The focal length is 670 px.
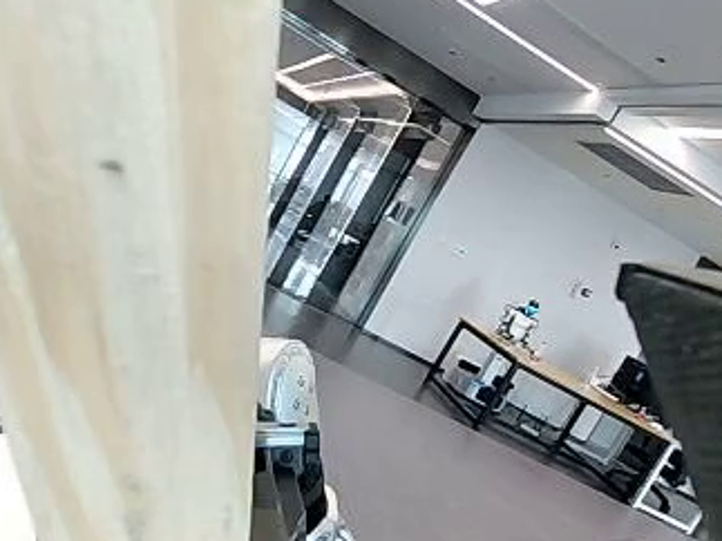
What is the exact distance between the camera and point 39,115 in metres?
0.072

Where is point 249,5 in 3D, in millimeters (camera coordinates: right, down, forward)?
(-12, -29, 71)

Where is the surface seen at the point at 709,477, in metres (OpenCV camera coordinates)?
(0.036, 0.022, 0.078)

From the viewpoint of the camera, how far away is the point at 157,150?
7.7cm

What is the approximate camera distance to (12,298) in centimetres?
8.5

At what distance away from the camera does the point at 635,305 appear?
91 millimetres

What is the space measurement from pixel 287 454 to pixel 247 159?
0.290 meters

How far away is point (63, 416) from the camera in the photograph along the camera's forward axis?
0.096 metres

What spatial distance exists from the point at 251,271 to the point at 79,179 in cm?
2.6

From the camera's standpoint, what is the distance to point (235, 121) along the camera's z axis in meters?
0.078

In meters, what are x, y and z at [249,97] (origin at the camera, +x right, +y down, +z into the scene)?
(-0.013, -0.020, 0.077)

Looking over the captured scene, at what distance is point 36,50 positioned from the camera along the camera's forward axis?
0.225ft

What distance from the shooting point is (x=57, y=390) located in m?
0.093

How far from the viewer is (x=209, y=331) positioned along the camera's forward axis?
9.4 centimetres
